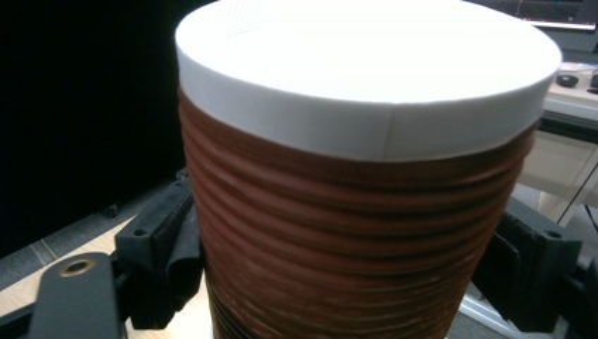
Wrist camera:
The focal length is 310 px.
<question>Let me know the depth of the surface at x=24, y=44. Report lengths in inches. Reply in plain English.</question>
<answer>The z-distance from the camera to the surface at x=24, y=44 is 30.7 in.</answer>
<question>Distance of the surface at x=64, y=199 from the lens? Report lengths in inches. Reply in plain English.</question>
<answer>The surface at x=64, y=199 appears at a camera distance of 40.1 in.</answer>
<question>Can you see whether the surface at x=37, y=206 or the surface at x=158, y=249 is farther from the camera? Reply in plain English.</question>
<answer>Between the surface at x=37, y=206 and the surface at x=158, y=249, the object deeper in the scene is the surface at x=37, y=206.</answer>
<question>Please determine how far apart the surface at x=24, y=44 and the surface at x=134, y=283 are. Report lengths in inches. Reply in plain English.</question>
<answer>The distance of the surface at x=24, y=44 from the surface at x=134, y=283 is about 40.7 in.</answer>
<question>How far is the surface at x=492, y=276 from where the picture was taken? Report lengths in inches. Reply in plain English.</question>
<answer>The distance between the camera and the surface at x=492, y=276 comes out to 3.0 in.</answer>
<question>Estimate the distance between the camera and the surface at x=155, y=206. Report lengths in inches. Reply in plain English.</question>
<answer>The z-distance from the camera to the surface at x=155, y=206 is 3.0 in.</answer>
